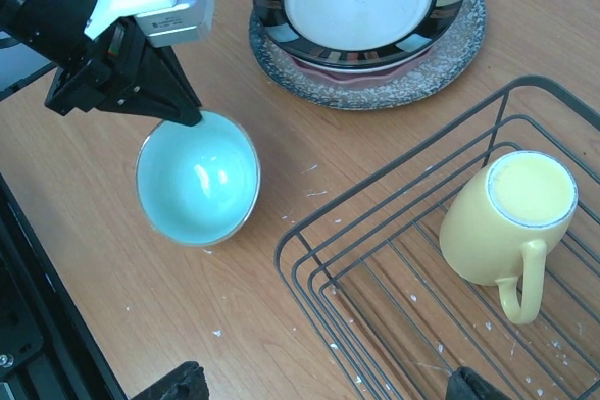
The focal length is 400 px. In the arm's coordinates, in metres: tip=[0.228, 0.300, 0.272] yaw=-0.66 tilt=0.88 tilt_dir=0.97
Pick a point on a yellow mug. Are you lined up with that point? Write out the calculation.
Yellow mug: pixel (506, 218)
Spot straight below the gripper: (350, 399)
Gap right in the picture ≈ 0.102 m
Gap up in the picture ≈ 0.103 m
Picture right, in the arm's axes = (cos(yaw), sin(yaw)) = (cos(-0.66), sin(-0.66)) = (0.790, -0.613)
Picture up, in the arm's axes = (-sin(yaw), cos(yaw)) = (0.613, 0.790)
Move = gap right * picture right + gap up * picture up = 0.102 * (0.790, -0.613) + 0.103 * (0.613, 0.790) = (0.144, 0.019) m
Target = tip + move = (0.228, 0.300) + (0.144, 0.019) = (0.372, 0.319) m
Distance to move = sqrt(0.144^2 + 0.019^2) = 0.145 m
Lined up (within 0.02 m)? 0.145 >= 0.02, so no
